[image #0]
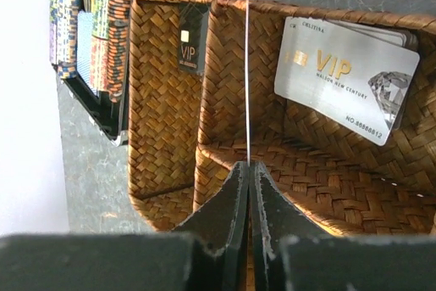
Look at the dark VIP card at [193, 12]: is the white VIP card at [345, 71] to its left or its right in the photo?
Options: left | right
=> right
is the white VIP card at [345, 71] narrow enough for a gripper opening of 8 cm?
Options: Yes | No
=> Yes
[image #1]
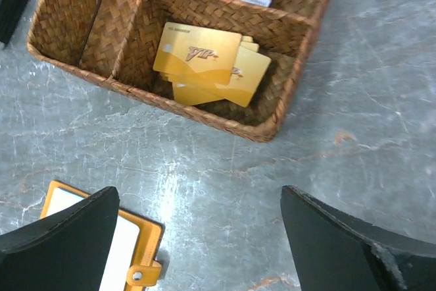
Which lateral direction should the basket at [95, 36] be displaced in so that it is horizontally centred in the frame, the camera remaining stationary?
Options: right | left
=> right
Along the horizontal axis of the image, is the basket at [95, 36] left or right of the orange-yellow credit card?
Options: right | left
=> left
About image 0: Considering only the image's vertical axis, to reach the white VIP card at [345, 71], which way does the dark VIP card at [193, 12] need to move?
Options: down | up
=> down
